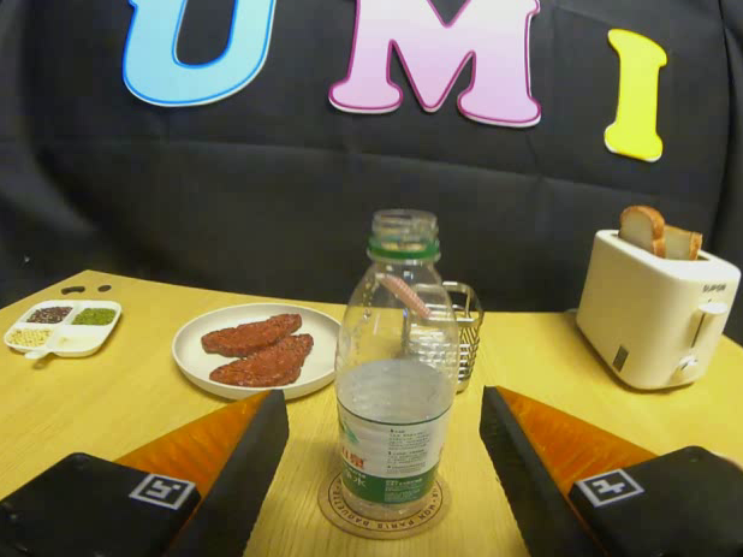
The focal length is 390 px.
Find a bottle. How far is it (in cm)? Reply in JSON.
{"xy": [394, 367], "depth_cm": 15.4}
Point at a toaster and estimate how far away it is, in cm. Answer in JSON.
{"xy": [655, 301], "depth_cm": 32.7}
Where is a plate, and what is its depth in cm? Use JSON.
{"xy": [196, 363], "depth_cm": 37.5}
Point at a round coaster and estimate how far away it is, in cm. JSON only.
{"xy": [351, 523], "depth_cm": 18.3}
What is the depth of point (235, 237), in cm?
61.3
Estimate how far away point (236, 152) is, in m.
0.58
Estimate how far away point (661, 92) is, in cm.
63.6
